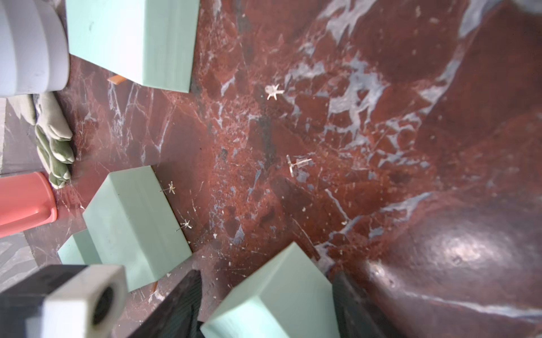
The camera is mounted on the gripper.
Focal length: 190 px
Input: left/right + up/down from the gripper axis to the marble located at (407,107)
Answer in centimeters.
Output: Right 6.3 cm and up 7.3 cm
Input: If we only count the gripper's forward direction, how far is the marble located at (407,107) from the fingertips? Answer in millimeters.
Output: Approx. 26 mm
